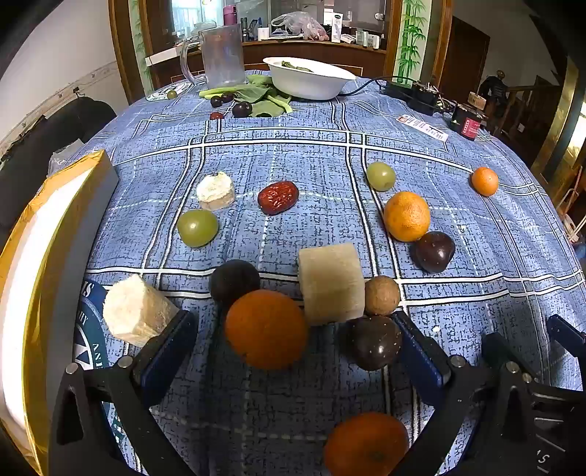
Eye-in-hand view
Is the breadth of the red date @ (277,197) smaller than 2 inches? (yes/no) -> yes
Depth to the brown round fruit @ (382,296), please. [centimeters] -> 9.9
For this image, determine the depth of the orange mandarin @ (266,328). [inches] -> 3.2
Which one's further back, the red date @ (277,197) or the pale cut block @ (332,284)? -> red date
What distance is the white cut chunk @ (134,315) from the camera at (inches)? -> 3.1
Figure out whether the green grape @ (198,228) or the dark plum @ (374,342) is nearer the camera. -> dark plum
